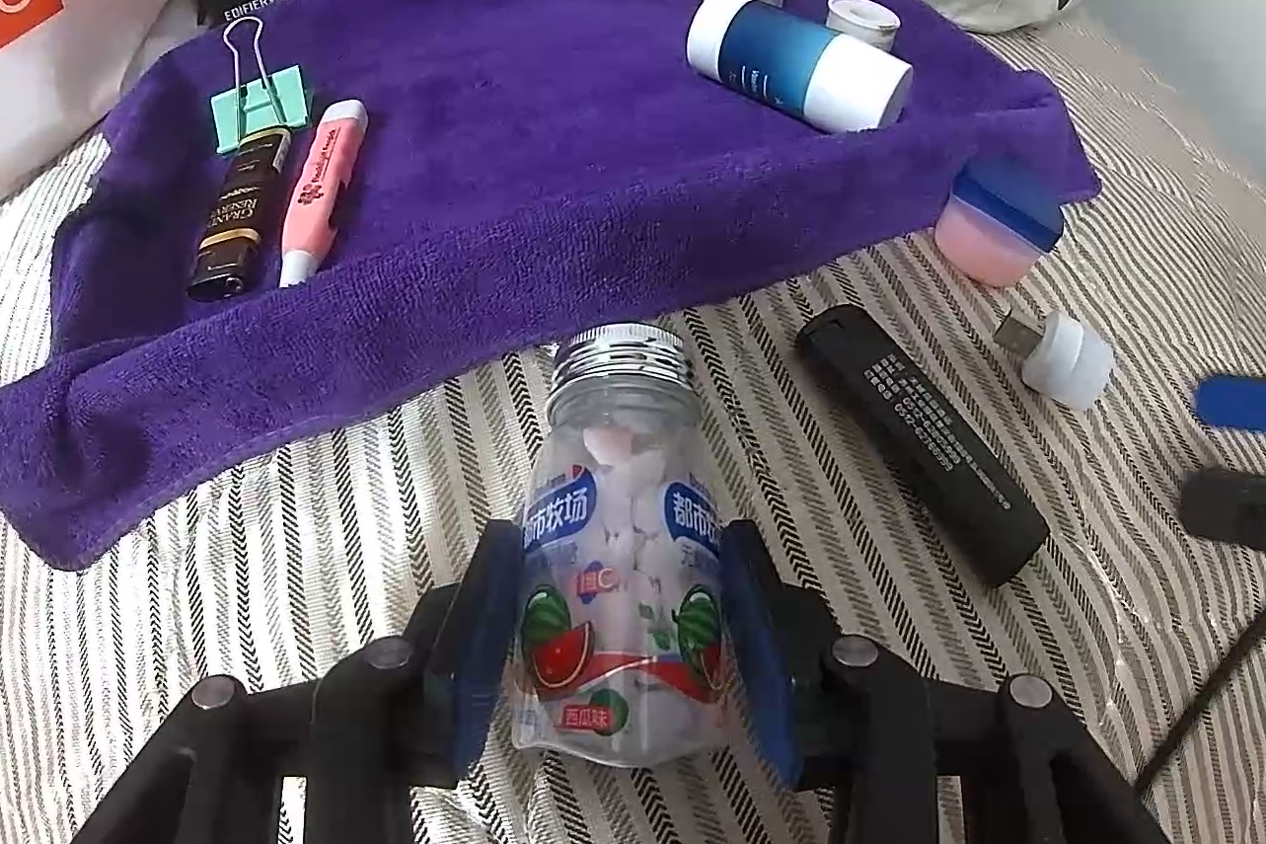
Pushing the mint clip @ (259, 107) to the jar @ (623, 558) moves it, in depth from the camera, closer
In image terms, the vertical direction the mint clip @ (259, 107) must move to reach the jar @ (623, 558) is down.
direction to move the mint clip @ (259, 107) to reach the jar @ (623, 558), left or right: right
the jar @ (623, 558) is the destination; in depth from the camera, the purple towel @ (532, 141) goes closer
Vertical direction in the photo, the jar @ (623, 558) to the purple towel @ (532, 141): up.
Compared with the mint clip @ (259, 107), the purple towel @ (532, 141) sits to the right in the photo.
